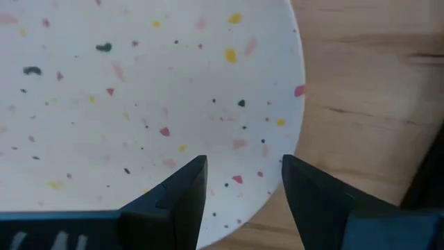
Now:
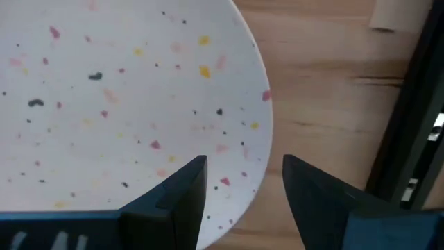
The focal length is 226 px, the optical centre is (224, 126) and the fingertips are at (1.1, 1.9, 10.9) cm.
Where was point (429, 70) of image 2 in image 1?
out of view
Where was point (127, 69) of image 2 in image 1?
[142, 42]
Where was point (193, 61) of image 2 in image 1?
[218, 42]
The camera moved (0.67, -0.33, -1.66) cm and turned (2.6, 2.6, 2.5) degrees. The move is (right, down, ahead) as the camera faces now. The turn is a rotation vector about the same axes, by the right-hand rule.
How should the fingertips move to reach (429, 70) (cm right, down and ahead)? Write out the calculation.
Match in image 1: out of view, so can't triangulate
Estimated depth ≈ 11.0 cm
Right of the camera = (x - centre x) × depth / focal length = (429 - 224) × 11.0 / 226 = 10.0 cm
Down from the camera = (y - centre y) × depth / focal length = (70 - 126) × 11.0 / 226 = -2.7 cm
Offset = (right, down, depth) - fingertips = (10.0, -2.7, 11.0) - (1.1, 1.9, 10.9) = (8.9, -4.6, 0.1) cm
Between the fingers? no
